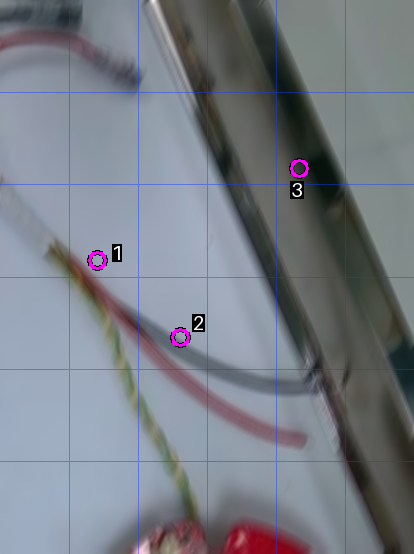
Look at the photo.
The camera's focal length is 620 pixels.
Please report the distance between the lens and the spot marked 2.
19.3 centimeters.

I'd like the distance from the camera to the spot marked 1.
Its depth is about 19.1 centimeters.

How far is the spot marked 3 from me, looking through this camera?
The spot marked 3 sits about 18.7 centimeters away.

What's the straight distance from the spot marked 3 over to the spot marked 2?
Straight line: 6.3 centimeters.

